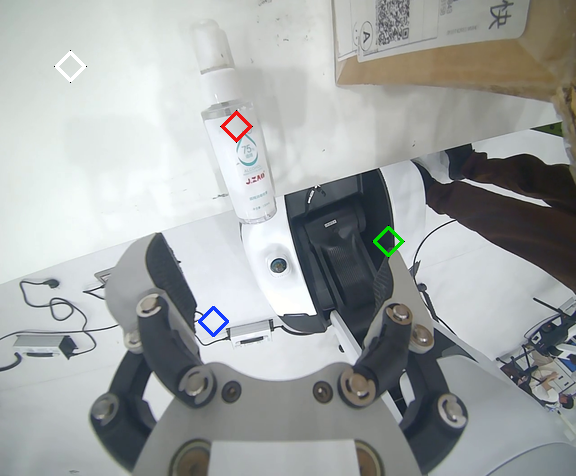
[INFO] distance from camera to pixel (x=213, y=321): 1205 mm
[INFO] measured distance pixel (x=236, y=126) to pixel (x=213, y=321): 1236 mm
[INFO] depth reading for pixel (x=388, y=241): 667 mm
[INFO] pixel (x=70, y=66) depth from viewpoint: 134 mm
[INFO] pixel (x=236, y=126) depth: 148 mm
